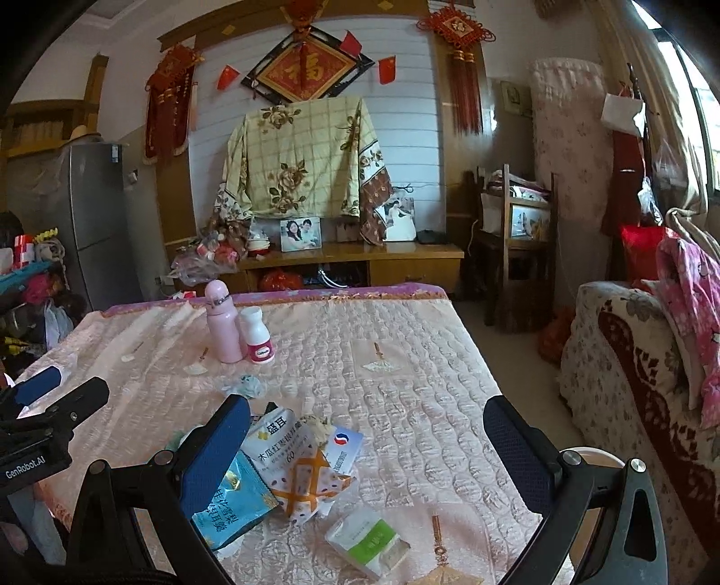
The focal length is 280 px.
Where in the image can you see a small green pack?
[367,542]

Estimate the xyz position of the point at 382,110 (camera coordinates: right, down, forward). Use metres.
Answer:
(0.125, -1.328, 1.397)

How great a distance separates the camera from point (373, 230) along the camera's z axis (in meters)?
1.594

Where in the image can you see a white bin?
(585, 455)

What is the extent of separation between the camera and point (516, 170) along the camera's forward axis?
4.970 ft

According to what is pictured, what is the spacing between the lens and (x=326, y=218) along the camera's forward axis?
169.3 cm

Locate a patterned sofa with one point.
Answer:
(638, 386)

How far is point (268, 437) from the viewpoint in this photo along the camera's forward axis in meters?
0.283

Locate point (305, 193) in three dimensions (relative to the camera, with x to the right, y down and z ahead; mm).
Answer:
(-343, -762, 1539)

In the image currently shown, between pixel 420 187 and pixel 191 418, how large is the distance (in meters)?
1.736

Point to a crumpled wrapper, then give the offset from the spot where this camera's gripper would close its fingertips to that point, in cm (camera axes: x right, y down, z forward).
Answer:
(245,384), offset (-19.0, 6.8, 28.4)

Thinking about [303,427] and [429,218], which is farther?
[429,218]

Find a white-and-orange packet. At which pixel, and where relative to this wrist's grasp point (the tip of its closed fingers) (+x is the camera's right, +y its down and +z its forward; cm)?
(296, 463), offset (-7.0, 11.4, 12.9)

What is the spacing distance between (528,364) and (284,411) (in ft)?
4.032

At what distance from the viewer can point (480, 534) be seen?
0.676ft

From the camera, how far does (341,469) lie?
289mm

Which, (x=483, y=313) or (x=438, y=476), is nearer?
(x=438, y=476)

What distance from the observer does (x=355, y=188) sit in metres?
1.417

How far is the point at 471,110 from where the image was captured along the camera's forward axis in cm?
133.5

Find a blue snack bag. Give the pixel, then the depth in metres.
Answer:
(229, 503), 0.215 metres

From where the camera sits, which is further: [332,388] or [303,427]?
[332,388]

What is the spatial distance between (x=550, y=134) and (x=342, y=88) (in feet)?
4.358

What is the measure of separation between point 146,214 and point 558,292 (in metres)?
2.961
